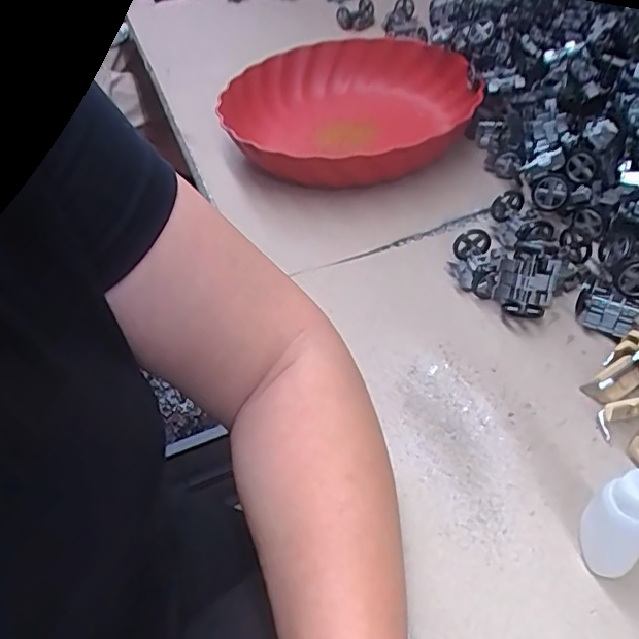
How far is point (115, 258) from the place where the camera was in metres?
0.249

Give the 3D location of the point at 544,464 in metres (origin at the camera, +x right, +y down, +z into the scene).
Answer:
(0.125, 0.081, 0.324)

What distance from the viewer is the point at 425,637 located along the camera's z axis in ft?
0.880

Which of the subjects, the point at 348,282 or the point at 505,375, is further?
the point at 348,282

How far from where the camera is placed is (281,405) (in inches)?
11.28

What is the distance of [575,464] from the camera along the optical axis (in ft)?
1.063

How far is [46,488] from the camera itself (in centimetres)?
22.4

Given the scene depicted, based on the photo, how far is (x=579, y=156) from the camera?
47.1cm

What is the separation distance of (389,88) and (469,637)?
23.34 inches

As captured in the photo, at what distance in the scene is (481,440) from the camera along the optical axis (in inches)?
13.28

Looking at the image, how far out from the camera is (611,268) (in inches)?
15.67

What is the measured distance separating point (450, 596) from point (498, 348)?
0.165 m

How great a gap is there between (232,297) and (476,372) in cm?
17.2

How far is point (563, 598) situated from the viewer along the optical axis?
276 mm

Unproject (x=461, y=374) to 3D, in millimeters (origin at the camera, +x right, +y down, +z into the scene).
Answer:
(90, 35, 371)

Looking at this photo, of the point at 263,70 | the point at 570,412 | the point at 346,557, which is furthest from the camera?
the point at 263,70

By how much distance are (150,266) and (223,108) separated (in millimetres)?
357

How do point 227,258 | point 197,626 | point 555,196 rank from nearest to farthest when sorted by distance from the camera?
point 227,258 < point 197,626 < point 555,196

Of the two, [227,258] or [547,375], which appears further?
[547,375]

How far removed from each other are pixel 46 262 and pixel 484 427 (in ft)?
0.818

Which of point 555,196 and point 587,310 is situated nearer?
point 587,310

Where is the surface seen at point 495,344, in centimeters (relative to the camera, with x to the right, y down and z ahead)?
(11.7, 1.7, 38.9)

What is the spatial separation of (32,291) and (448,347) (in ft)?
0.843
